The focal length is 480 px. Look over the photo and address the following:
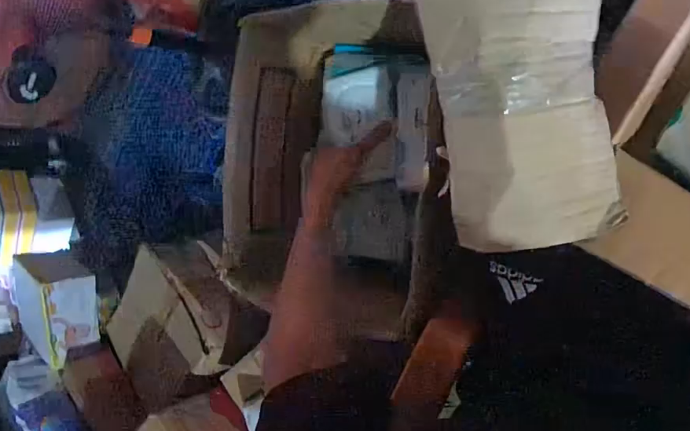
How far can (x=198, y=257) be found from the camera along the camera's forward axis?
1.097m

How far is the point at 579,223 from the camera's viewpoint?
357mm

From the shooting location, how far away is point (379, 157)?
24.51 inches

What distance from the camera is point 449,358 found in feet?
1.504

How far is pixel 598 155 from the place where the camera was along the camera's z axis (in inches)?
13.85

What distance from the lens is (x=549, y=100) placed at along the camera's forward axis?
0.334 meters

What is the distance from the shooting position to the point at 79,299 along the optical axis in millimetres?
1131

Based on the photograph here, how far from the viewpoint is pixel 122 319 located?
1.129 metres

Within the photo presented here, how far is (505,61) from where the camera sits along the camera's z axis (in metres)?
0.330
